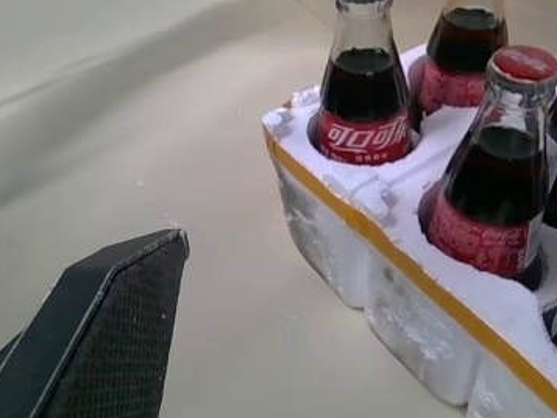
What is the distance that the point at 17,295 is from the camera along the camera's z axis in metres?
0.400

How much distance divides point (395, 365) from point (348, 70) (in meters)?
0.168

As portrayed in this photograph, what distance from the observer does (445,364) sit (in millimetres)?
305

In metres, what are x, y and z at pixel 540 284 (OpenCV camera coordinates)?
(0.131, 0.038, 0.300)

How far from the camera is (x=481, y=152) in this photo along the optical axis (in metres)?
0.256

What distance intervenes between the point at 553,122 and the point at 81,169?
0.340m

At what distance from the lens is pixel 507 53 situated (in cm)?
23.4

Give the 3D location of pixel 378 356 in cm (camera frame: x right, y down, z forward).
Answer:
(5.9, 8.6, 35.6)

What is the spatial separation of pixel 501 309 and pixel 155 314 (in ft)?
0.679

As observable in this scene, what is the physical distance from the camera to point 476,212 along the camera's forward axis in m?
0.268

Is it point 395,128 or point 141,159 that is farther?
point 141,159

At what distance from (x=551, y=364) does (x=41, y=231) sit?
13.46 inches

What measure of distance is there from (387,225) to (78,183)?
0.888 ft

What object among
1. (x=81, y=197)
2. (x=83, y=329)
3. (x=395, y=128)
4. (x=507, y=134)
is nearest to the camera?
(x=83, y=329)

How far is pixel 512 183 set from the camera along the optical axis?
0.255 m

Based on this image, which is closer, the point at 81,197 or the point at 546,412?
the point at 546,412

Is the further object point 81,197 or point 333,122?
point 81,197

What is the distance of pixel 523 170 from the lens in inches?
9.93

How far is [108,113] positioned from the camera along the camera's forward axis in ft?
1.740

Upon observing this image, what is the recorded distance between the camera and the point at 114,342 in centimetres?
7.3

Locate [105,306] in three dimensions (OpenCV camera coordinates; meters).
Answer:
(-0.020, 0.011, 0.072)

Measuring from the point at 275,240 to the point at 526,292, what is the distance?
0.193m

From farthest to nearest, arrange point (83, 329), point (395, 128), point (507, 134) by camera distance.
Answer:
point (395, 128) > point (507, 134) > point (83, 329)
